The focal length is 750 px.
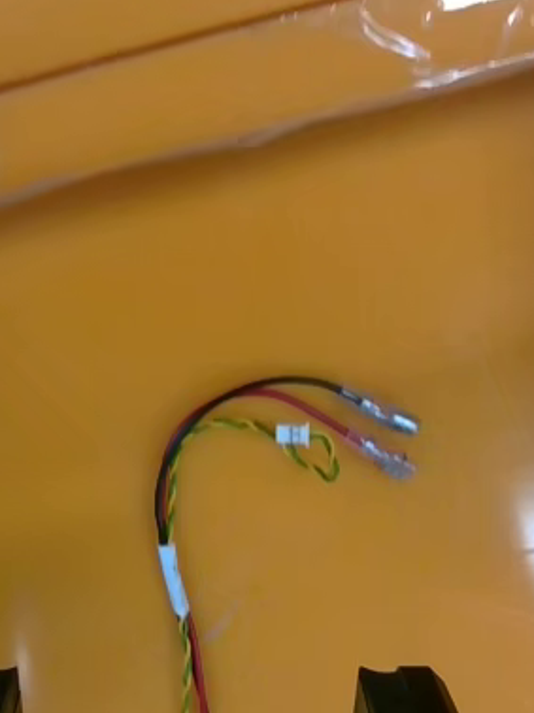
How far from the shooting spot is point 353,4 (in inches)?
4.22

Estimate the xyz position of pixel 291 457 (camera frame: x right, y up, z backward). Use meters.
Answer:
(0.006, -0.027, -0.205)

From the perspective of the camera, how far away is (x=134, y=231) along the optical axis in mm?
179

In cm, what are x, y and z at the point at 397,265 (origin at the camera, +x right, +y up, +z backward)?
(3.2, 2.3, -19.0)

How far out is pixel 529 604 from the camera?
0.762 ft

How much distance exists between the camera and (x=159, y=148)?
111 millimetres

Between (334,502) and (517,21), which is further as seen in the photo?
(334,502)

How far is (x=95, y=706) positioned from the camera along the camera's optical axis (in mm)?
228

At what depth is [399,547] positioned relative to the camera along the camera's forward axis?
22.0 centimetres

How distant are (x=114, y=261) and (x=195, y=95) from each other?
7.8cm

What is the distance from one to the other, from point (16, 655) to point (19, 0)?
7.34 inches

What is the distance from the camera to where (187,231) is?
180 millimetres

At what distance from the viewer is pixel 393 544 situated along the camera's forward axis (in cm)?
21.9

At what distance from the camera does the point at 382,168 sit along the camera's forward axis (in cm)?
18.1

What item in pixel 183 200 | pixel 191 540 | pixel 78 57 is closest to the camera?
pixel 78 57

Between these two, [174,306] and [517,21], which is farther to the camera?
[174,306]

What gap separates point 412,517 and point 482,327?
58 millimetres

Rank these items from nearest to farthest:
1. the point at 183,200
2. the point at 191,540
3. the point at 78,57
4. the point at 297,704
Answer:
the point at 78,57 < the point at 183,200 < the point at 191,540 < the point at 297,704

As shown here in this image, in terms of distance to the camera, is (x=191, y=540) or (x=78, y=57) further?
(x=191, y=540)

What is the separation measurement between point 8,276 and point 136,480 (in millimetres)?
65

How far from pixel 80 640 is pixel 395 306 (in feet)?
0.436

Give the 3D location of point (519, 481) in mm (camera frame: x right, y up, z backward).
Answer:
(70, -35, -217)

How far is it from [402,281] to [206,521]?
84mm
